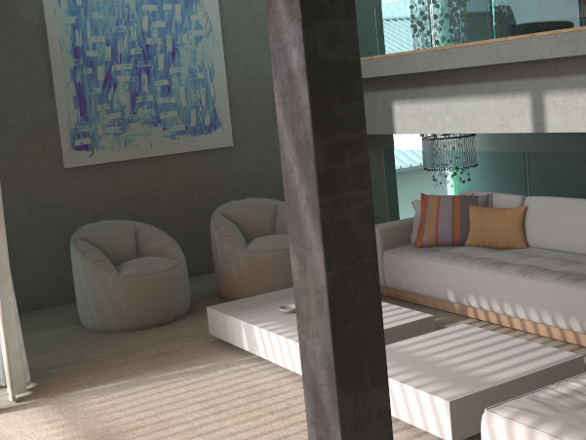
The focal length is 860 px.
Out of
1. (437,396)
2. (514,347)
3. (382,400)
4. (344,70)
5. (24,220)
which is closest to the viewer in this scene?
(344,70)

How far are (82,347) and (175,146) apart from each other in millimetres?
2541

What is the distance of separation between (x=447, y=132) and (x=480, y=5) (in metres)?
1.23

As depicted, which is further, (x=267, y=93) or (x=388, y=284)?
(x=267, y=93)

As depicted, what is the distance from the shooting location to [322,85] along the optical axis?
5.10ft

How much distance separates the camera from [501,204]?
6740mm

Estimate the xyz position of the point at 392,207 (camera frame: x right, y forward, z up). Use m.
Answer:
(1.10, 9.53, 0.14)

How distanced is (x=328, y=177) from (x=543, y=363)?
3.15 m

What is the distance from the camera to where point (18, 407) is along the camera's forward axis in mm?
5221

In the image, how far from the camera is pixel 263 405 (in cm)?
487

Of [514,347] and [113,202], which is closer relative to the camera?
[514,347]

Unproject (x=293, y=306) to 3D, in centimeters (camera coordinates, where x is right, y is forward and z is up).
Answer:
(1, 589, -59)

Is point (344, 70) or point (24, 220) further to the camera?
point (24, 220)

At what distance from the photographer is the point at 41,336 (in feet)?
22.4

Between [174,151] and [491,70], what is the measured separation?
306 centimetres

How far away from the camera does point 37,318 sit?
7420 millimetres

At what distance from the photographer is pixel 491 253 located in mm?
6361

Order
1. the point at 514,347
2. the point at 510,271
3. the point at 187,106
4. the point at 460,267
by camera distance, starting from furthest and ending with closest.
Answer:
1. the point at 187,106
2. the point at 460,267
3. the point at 510,271
4. the point at 514,347

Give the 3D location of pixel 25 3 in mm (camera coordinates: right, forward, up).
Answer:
(-2343, 7461, 1898)

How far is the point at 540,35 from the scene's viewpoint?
6.30 metres

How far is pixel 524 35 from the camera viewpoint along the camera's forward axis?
21.1ft

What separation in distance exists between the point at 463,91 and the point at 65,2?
11.9 ft

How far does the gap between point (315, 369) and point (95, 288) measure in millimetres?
5251
